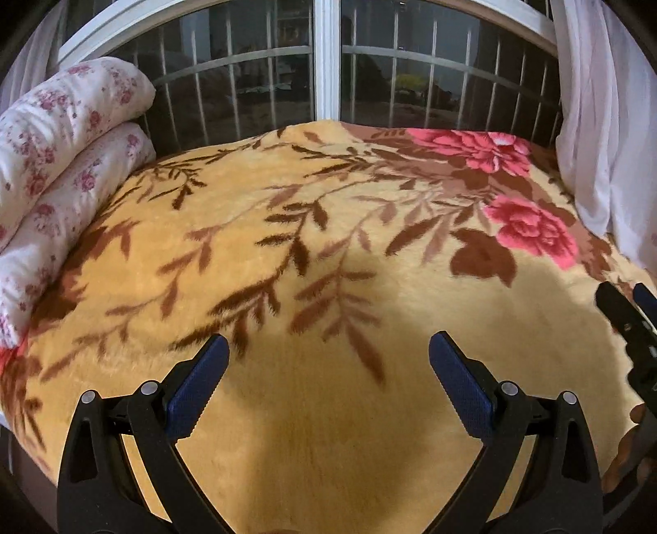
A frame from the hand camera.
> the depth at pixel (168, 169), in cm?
40.4 cm
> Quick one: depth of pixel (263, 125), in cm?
62.0 cm
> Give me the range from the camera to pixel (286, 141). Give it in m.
0.460 m
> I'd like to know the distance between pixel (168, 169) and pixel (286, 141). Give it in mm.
251 mm
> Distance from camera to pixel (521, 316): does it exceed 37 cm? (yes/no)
no
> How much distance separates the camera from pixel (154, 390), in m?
0.062 m
